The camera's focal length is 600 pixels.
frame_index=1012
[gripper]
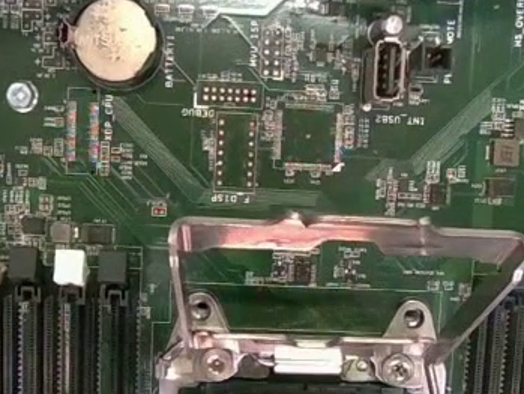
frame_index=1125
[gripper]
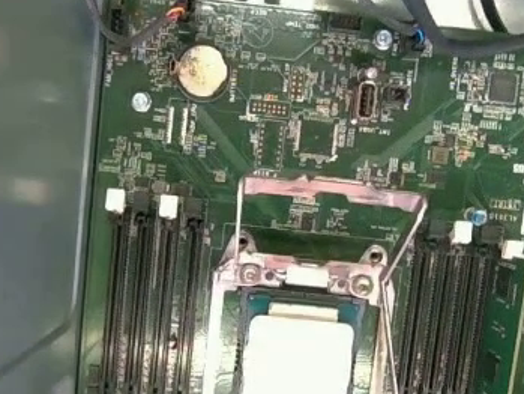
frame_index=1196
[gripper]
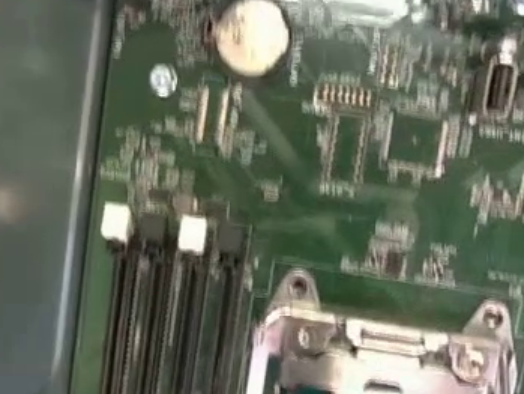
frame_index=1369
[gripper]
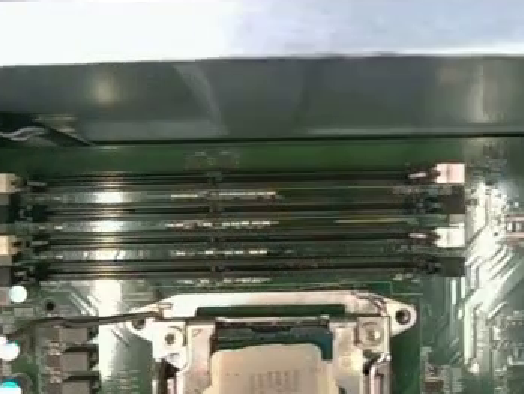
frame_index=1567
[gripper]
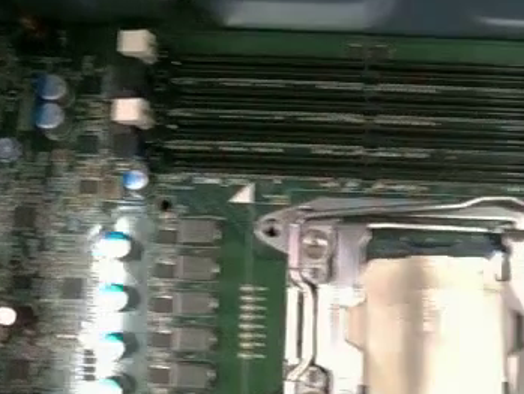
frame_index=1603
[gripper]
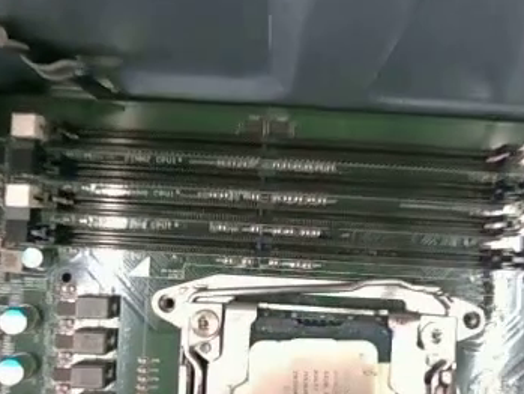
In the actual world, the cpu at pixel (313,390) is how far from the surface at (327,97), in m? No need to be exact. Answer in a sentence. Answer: It comes to 0.09 metres.
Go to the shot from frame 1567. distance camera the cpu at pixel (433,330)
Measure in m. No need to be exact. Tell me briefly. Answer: Around 0.17 metres.
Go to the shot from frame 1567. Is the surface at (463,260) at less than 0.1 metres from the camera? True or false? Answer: false
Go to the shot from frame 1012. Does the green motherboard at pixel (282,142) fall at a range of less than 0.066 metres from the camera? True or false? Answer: false
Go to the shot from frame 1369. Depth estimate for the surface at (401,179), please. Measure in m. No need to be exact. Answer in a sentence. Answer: The camera is 0.21 metres from the surface at (401,179).
